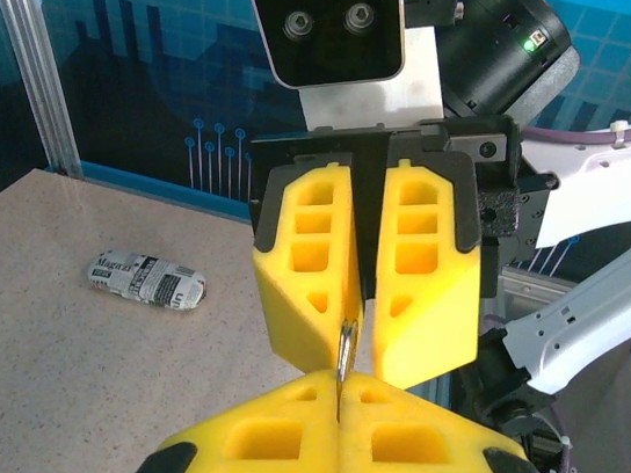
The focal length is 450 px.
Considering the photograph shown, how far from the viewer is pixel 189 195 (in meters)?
0.828

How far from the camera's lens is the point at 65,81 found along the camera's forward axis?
30.19 inches

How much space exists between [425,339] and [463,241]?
1.03 inches

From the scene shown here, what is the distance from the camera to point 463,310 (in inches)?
4.21

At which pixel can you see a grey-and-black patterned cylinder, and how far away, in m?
[146, 283], 0.601 m

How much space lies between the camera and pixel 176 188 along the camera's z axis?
2.752 feet

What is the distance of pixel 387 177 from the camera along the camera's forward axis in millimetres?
131

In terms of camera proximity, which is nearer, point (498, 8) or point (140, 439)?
point (498, 8)

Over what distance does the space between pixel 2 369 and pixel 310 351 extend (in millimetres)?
564

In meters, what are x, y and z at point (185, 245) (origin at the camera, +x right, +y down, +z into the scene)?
(-0.203, 0.013, 0.713)

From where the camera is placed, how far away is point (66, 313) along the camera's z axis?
23.34 inches

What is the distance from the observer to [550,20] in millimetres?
190

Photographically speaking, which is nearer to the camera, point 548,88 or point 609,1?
point 548,88

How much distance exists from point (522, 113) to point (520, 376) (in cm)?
28.1

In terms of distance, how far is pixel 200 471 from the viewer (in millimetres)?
59

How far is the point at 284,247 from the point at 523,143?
22.4 centimetres

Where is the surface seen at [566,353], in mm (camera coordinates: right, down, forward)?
(225, 104, 395)

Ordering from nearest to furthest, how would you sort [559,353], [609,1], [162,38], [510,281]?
[559,353]
[609,1]
[162,38]
[510,281]
